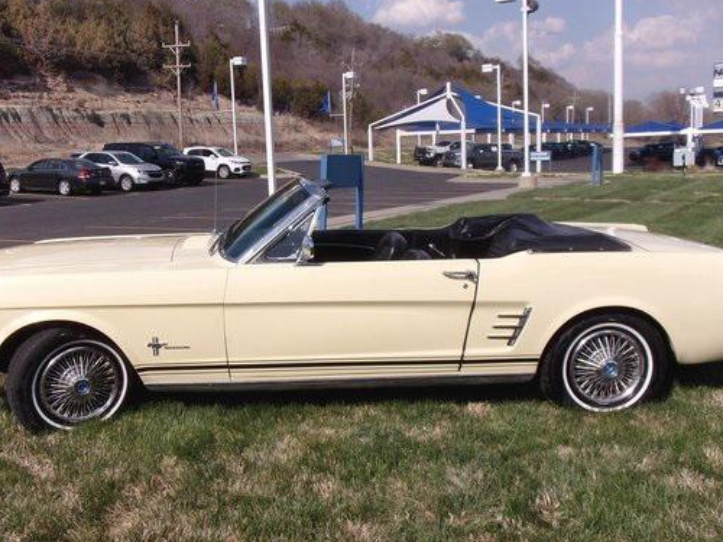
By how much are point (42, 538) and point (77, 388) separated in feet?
4.12

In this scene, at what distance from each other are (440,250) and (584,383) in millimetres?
1317

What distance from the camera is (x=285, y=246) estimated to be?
15.2 ft

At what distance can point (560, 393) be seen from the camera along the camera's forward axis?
471 cm

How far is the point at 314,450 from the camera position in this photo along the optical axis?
422 cm

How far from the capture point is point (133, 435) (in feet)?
14.4

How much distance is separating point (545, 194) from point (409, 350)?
18613 millimetres

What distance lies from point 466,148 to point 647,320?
47.6m

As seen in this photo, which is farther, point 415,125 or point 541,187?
point 415,125

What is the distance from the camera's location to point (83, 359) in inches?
179

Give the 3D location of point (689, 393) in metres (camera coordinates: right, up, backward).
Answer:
(1.89, -0.71, -4.99)

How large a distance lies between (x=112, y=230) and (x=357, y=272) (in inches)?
533

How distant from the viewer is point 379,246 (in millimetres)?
5289

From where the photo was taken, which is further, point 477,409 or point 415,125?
point 415,125

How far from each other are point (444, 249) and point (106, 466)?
2.54 m

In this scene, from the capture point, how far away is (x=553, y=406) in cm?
478

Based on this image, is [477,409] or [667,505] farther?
[477,409]

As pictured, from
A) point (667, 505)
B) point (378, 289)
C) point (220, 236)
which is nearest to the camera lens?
point (667, 505)

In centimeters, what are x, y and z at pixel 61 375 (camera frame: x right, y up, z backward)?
(-158, -55, -451)

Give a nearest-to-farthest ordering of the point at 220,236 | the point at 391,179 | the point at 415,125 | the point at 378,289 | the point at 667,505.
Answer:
the point at 667,505
the point at 378,289
the point at 220,236
the point at 391,179
the point at 415,125

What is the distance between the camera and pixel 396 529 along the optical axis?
3384 mm

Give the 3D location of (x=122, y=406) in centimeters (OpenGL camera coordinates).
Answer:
(-129, -73, -463)

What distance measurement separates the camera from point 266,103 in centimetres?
1322
